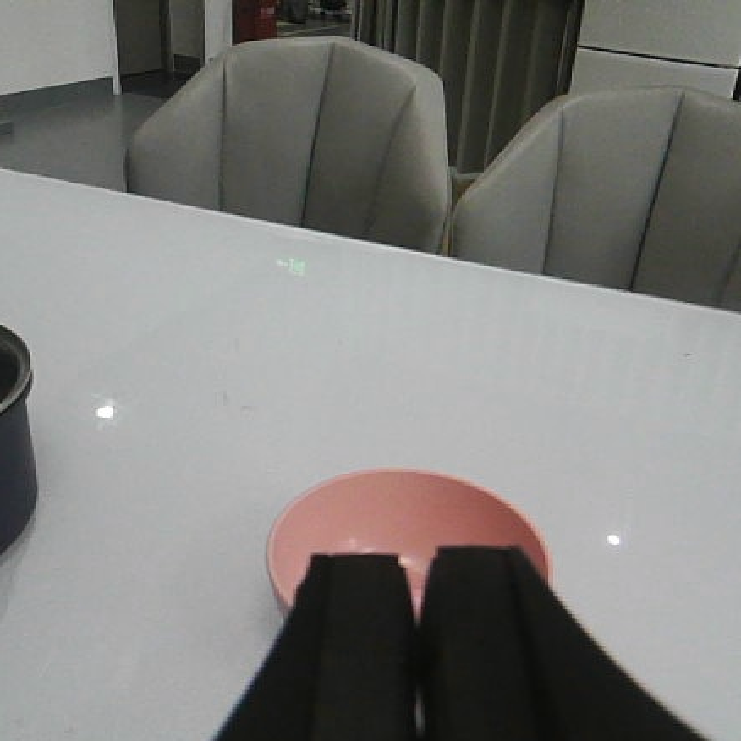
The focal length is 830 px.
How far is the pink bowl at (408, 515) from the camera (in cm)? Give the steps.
Actual size ≈ 13.3 cm
Opposite edges: (269, 537), (540, 537)
Apparent size = 540 - 269 = 271 px
Distance = focal length × actual size / apparent size = 830 × 13.3 / 271 = 40.7 cm
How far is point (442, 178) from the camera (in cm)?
111.8
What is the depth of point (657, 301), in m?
0.857
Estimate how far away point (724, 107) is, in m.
1.090
